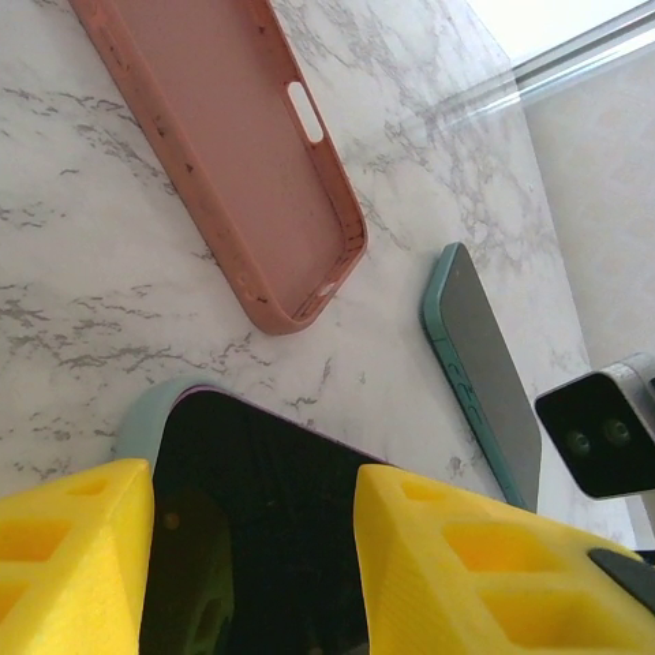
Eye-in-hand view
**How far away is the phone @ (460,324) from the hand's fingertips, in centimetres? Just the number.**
18.8

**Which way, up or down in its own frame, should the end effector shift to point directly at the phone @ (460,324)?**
down

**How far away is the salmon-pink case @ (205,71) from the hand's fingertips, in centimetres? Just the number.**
11.9

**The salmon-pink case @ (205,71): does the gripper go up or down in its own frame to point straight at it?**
up

